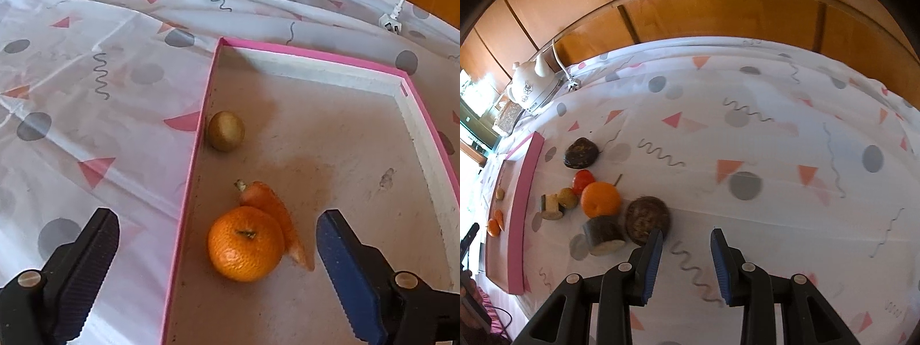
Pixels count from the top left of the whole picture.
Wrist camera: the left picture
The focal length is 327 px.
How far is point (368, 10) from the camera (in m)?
0.44
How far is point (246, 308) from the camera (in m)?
0.15
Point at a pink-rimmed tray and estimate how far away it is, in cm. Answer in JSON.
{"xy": [439, 164], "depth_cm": 20.8}
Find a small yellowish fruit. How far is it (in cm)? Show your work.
Location: (226, 132)
Opposite edges: (220, 151), (230, 112)
Size in pixels = sqrt((230 - 220)^2 + (151 - 112)^2) = 40 px
Actual size: about 2.7 cm
Depth = focal length * actual size / size in pixels = 327 * 2.7 / 40 = 22.1 cm
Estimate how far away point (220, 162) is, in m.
0.22
